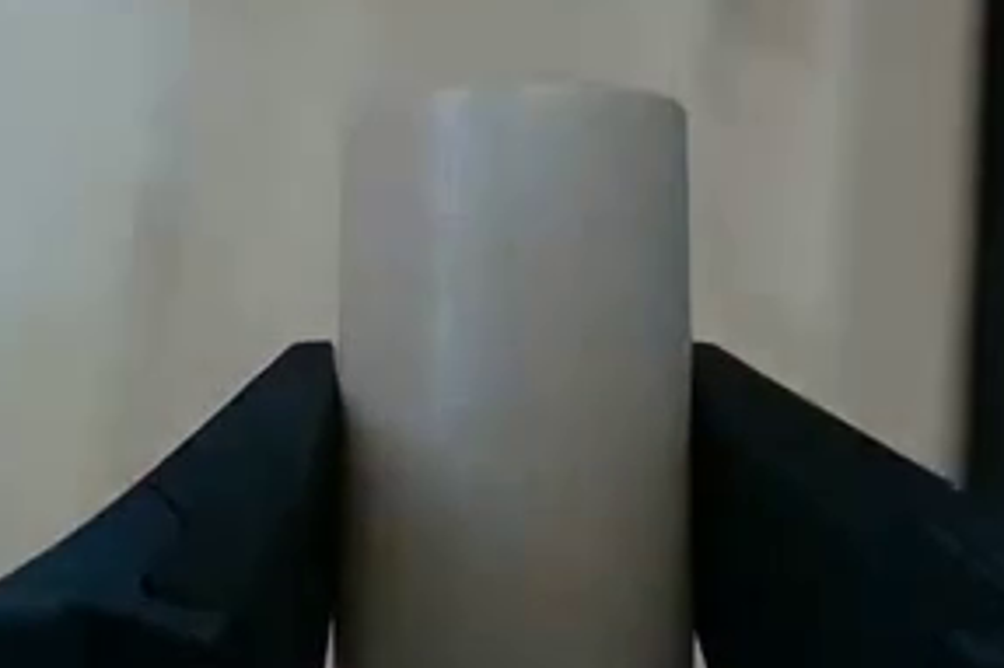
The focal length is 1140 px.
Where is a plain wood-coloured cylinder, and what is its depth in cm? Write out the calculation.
Location: (515, 208)
Edges: (351, 454), (683, 454)
Span in the image = 683 - 351 = 332 px
Real span ≈ 2.6 cm
Distance from the camera = focal length × real span / span in the image = 1140 × 2.6 / 332 = 8.9 cm
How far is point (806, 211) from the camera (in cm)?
31.1
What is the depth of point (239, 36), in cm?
27.0
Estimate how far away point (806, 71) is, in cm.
31.7
